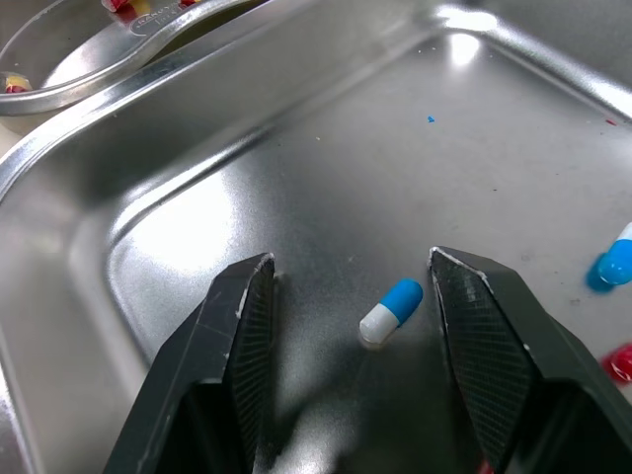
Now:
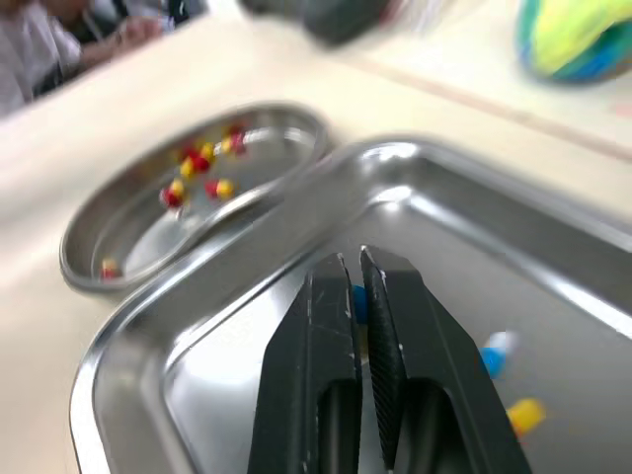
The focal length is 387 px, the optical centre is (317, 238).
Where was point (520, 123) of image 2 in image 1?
out of view
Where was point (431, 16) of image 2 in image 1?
out of view
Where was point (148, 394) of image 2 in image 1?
[81, 269]
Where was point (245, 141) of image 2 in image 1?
out of view
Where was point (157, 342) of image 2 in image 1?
[98, 195]
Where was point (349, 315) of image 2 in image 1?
on the gripper
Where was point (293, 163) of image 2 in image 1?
out of view
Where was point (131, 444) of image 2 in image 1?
[51, 343]
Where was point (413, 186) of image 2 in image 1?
[496, 13]
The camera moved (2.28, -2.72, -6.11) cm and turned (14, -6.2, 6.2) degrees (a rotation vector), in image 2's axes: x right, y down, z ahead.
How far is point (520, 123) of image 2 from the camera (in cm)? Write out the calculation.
Match in image 1: out of view, so can't triangulate
Estimated depth ≈ 23.3 cm
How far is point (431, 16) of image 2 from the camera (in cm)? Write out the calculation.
Match in image 1: out of view, so can't triangulate
Estimated depth ≈ 34.2 cm
